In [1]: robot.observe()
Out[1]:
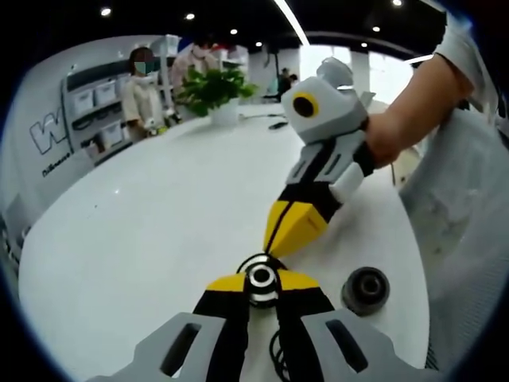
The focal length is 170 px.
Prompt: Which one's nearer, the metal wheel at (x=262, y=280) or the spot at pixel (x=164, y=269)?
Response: the metal wheel at (x=262, y=280)

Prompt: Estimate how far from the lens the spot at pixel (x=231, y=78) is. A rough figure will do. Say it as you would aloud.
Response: sixty centimetres

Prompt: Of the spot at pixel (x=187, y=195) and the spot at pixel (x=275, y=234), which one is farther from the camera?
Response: the spot at pixel (x=187, y=195)

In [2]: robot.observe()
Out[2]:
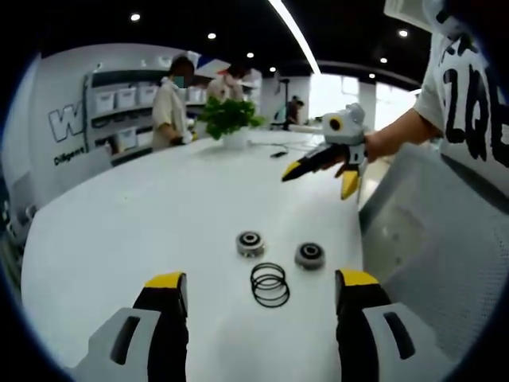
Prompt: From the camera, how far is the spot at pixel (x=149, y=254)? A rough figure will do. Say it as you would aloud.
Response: twenty-two centimetres

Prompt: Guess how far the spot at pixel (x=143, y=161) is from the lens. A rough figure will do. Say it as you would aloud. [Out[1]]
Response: forty-six centimetres

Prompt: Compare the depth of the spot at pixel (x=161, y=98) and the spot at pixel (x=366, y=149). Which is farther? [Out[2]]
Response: the spot at pixel (x=161, y=98)

